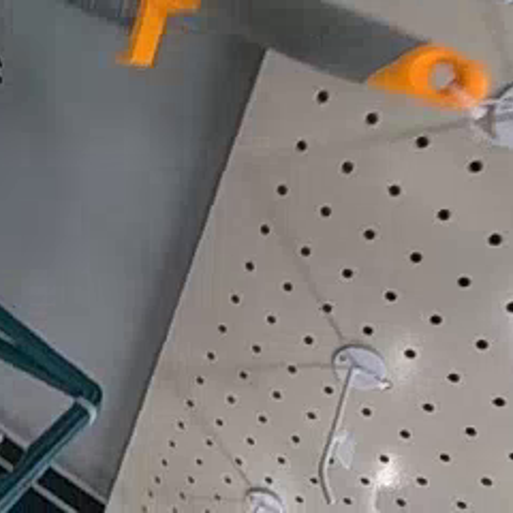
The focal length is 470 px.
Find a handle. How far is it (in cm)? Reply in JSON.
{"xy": [405, 78], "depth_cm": 17.8}
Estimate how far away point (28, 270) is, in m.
0.443
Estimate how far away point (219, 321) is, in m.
0.338
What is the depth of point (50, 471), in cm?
56.4
